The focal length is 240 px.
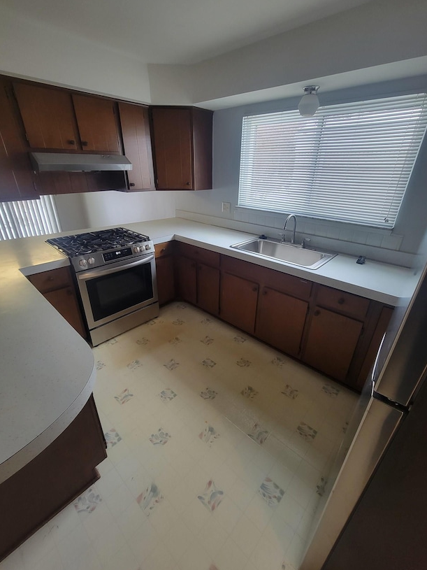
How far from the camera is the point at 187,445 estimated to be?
1.46 metres

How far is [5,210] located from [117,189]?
5.58ft

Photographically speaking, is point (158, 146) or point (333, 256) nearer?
point (333, 256)

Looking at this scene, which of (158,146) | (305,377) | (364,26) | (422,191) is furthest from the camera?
(158,146)

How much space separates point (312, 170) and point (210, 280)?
4.43 feet

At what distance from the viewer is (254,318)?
7.35 ft

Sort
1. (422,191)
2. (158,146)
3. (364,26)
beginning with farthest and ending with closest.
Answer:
(158,146) > (422,191) > (364,26)

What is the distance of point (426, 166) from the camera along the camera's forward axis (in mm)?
1515

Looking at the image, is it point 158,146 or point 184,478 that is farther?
point 158,146

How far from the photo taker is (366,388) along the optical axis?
0.94 meters

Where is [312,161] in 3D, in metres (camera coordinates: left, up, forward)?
(-0.83, 1.03, 1.98)

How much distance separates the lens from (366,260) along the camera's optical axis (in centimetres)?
186

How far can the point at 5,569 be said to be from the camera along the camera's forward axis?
101 cm

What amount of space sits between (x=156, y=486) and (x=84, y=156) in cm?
239

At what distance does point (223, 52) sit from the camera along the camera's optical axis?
1.86 metres

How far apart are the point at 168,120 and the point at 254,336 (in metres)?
2.28

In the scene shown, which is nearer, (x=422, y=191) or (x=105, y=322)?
(x=422, y=191)

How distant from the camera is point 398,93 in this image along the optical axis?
1.49m

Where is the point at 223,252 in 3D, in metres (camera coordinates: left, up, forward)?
(-0.09, 0.29, 2.17)

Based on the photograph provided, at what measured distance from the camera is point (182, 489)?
1263mm

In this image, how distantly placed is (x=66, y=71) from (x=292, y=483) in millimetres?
3049

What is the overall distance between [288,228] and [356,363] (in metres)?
1.27

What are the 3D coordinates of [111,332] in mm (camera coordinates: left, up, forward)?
(979, -456, 2321)
